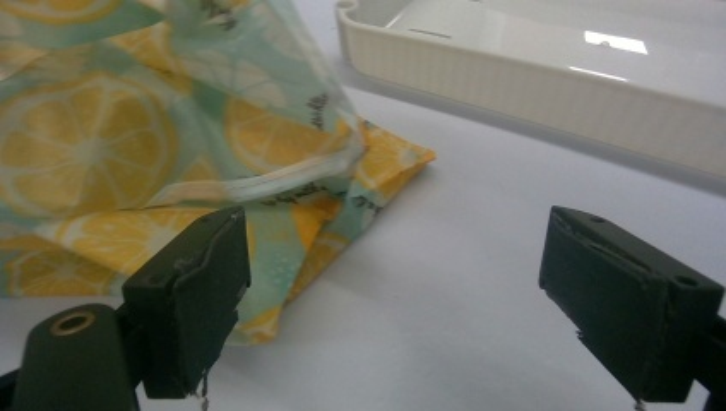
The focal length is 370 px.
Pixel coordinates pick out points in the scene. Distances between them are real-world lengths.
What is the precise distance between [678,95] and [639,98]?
14 mm

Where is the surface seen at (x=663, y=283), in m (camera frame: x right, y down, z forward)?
(0.050, 0.013, 0.062)

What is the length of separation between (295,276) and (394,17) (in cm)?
24.3

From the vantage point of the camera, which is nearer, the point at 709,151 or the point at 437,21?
the point at 709,151

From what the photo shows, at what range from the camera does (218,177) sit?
0.151 m

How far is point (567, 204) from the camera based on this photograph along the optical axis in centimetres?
17.7

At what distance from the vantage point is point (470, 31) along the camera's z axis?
28.2cm

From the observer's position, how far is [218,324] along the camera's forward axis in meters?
0.078

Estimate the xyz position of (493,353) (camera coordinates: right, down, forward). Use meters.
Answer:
(0.049, 0.055, 0.138)

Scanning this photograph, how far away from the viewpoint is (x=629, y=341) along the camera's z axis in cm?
6.9

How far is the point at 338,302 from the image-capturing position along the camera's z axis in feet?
0.511

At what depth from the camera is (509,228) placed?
17.2 cm

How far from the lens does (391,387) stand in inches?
5.26

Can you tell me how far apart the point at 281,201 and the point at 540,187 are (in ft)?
0.414

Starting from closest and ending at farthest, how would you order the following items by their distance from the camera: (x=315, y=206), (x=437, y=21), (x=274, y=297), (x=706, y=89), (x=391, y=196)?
(x=274, y=297) < (x=315, y=206) < (x=391, y=196) < (x=706, y=89) < (x=437, y=21)

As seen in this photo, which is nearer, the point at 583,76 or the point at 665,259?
the point at 665,259

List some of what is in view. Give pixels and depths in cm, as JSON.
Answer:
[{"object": "ribbed tray wall", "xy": [548, 84], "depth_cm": 19.0}]

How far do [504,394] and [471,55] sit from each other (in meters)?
0.165
